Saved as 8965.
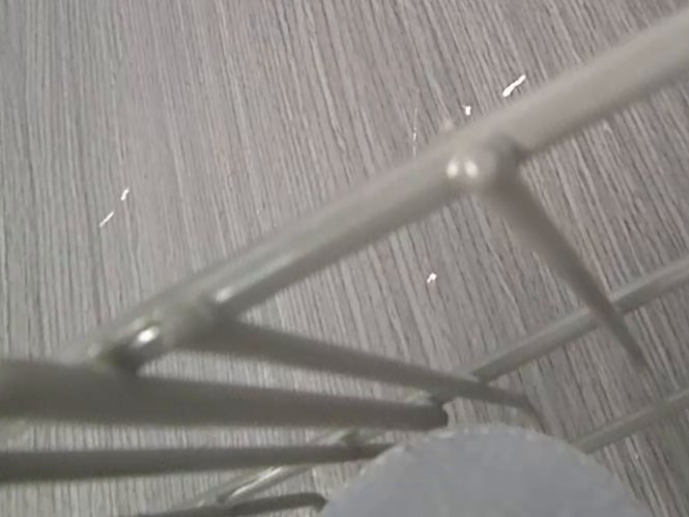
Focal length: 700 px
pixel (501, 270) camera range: 0.217 metres
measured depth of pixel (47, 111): 0.331 metres
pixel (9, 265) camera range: 0.317 metres
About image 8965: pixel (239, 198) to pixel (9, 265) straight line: 0.106 metres
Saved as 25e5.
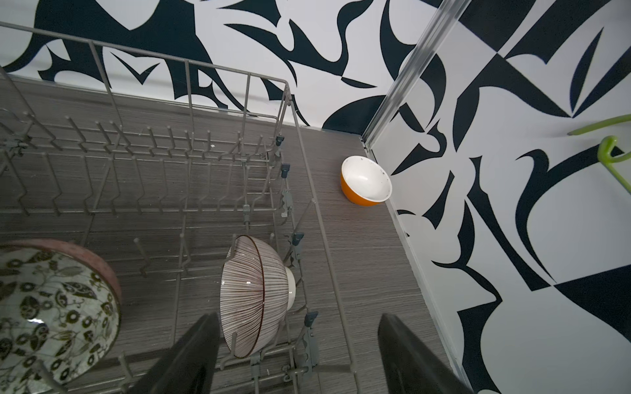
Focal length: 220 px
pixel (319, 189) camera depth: 0.482 metres
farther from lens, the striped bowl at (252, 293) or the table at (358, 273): the table
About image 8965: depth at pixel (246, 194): 0.271 metres
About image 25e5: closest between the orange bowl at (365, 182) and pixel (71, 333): pixel (71, 333)
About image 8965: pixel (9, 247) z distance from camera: 0.320 metres
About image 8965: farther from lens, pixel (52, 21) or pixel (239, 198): pixel (52, 21)
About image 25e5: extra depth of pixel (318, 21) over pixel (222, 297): 0.185 metres
